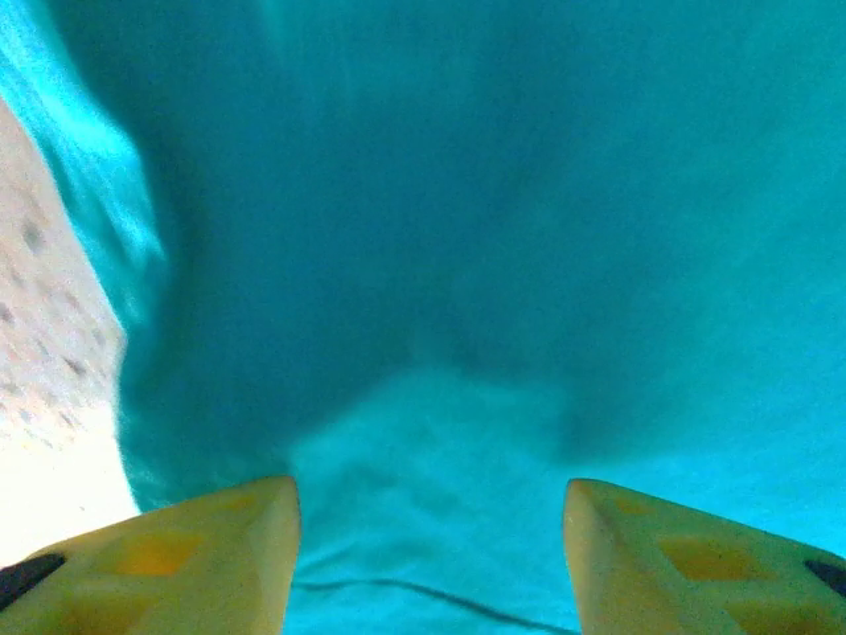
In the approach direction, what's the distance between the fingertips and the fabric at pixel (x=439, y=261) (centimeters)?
1.0cm.

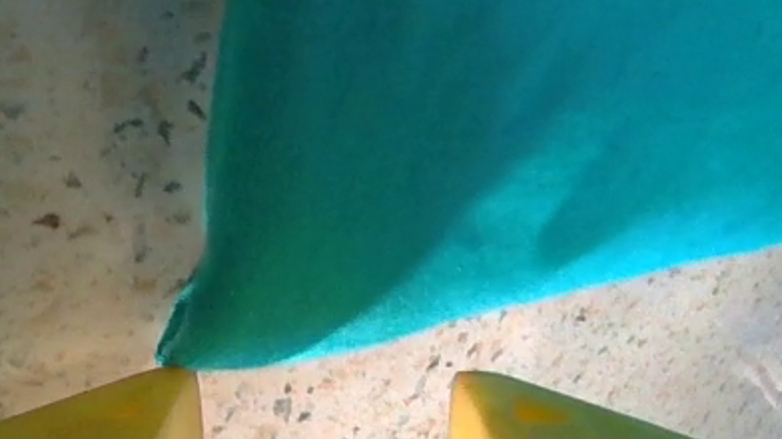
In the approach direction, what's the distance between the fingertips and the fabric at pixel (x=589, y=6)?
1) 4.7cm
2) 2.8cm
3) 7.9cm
2)

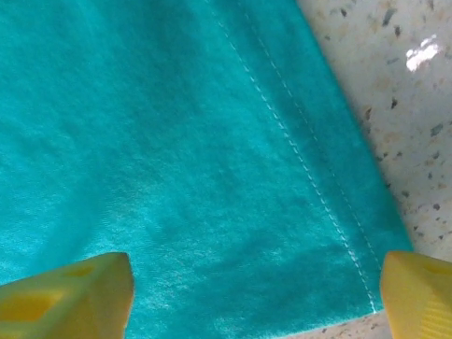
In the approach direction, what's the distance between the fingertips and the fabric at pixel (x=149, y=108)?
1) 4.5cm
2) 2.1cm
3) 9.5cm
2)

